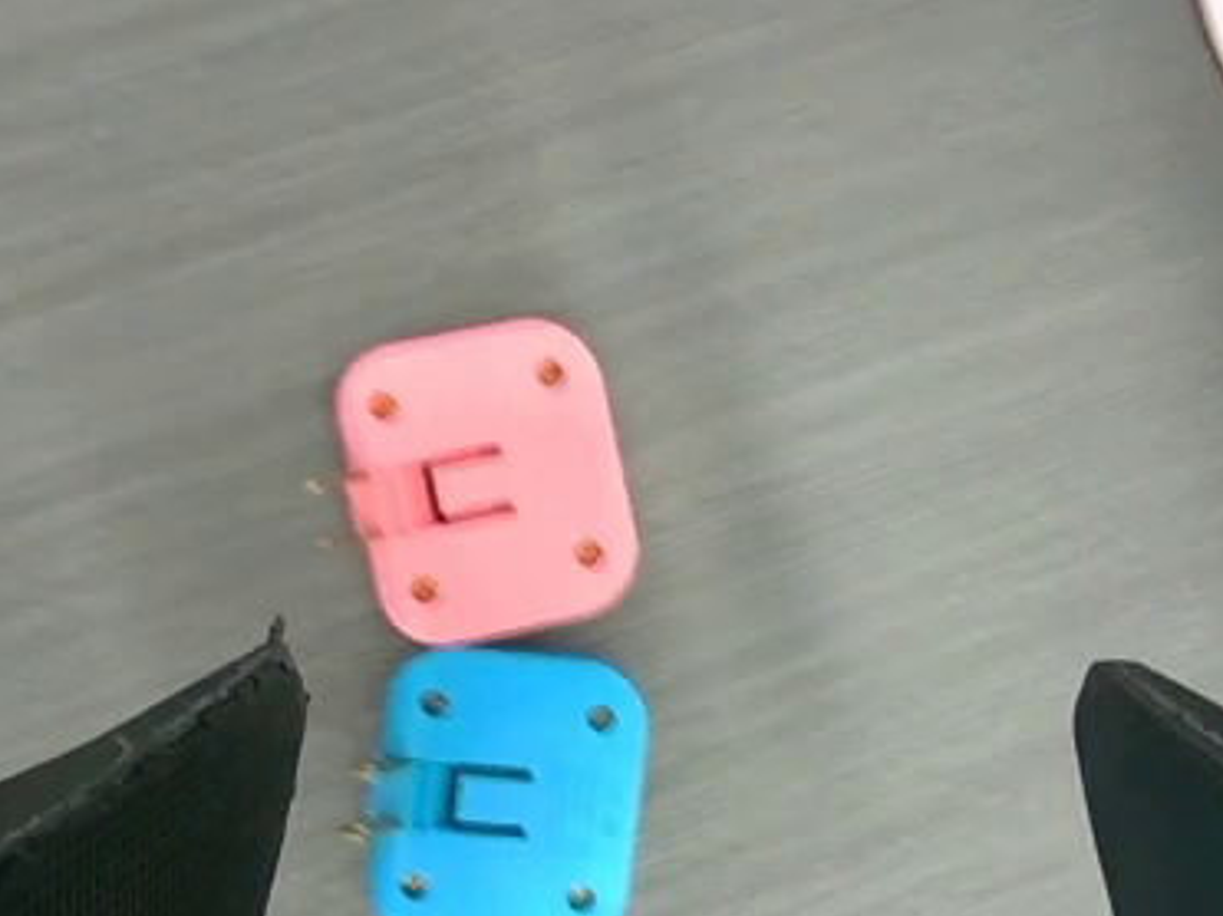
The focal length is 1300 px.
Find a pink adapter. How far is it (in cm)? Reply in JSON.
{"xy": [489, 505], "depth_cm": 28.1}
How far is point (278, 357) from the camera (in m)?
0.287
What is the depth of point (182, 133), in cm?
28.3
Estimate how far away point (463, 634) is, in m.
0.280
